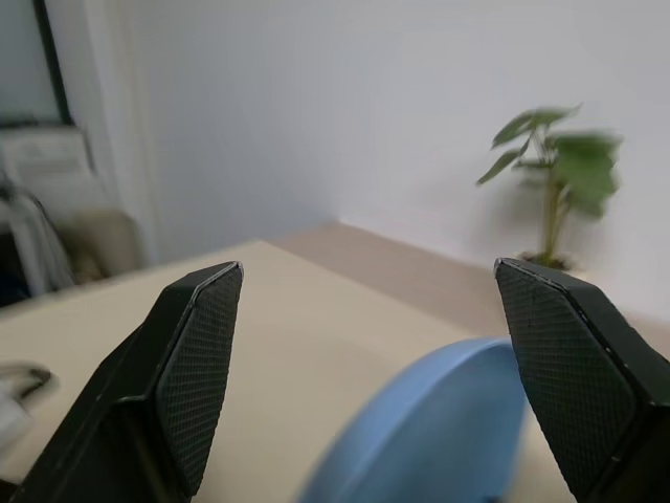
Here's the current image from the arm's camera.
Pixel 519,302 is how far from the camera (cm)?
Roughly 9.1 cm.
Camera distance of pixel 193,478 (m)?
Maybe 0.068 m.
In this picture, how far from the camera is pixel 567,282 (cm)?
Close to 7.8 cm.
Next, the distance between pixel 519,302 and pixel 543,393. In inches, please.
They're about 0.8 in apart.
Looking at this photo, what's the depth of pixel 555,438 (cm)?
7.6 cm, roughly.
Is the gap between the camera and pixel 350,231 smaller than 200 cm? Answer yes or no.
yes
